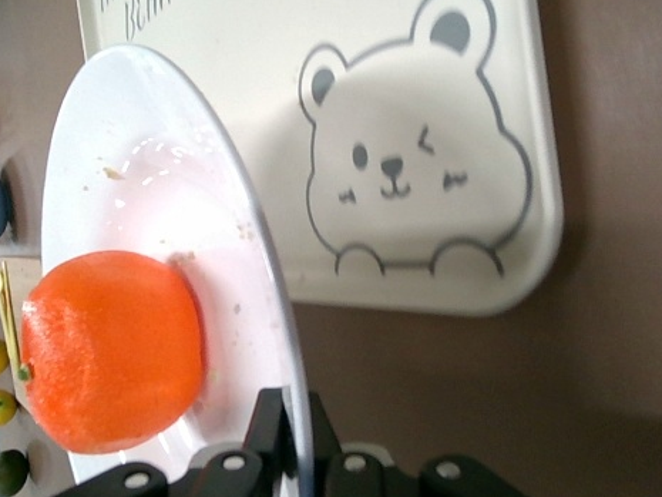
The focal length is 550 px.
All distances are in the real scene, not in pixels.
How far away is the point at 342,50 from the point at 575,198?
4.52 inches

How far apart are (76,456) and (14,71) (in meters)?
0.59

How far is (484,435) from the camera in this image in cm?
20.6

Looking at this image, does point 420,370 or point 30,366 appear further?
point 420,370

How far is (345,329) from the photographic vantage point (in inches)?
10.17

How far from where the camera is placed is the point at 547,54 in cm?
16.3

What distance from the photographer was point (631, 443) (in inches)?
6.46

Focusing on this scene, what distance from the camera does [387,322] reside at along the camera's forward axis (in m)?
0.24

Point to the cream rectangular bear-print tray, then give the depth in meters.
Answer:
(345, 64), 0.227 meters

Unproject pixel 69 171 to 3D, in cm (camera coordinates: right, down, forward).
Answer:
(-11.9, -3.5, 24.9)

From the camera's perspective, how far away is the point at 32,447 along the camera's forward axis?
97.9 centimetres

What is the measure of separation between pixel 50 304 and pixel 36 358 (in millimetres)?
19

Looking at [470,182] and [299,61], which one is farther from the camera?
[299,61]

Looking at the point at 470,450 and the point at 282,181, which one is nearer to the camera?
the point at 470,450

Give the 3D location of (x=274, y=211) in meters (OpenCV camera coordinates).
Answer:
(-0.029, -0.019, 0.282)

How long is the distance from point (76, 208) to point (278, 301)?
0.18 meters

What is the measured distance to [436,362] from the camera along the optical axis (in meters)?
0.22

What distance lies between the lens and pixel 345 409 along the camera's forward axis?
268 mm
